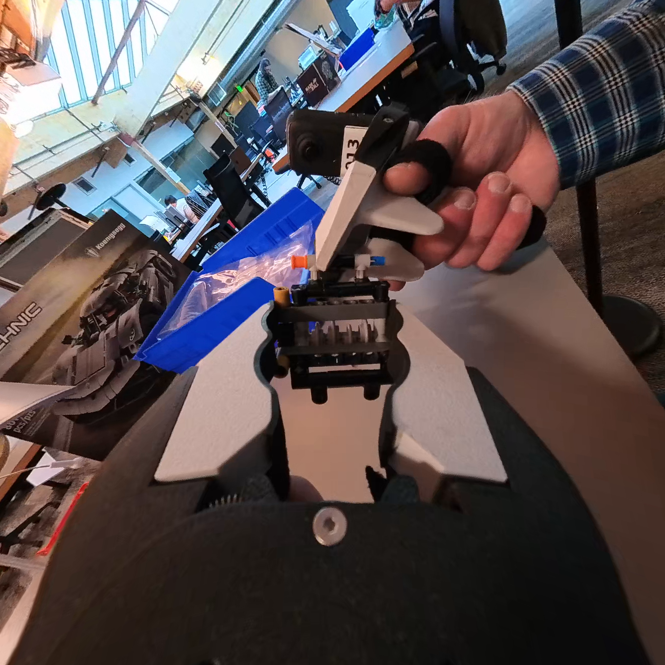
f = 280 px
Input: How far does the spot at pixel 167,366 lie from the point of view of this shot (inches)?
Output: 16.7 in
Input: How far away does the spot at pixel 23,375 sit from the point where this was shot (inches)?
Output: 16.4 in
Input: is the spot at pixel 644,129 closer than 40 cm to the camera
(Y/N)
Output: Y
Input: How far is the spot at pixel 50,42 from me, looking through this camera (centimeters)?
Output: 312.8 cm
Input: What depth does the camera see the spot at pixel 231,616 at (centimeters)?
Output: 4.0 cm
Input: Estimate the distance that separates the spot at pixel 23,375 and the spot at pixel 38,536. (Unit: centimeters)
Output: 367.9 cm
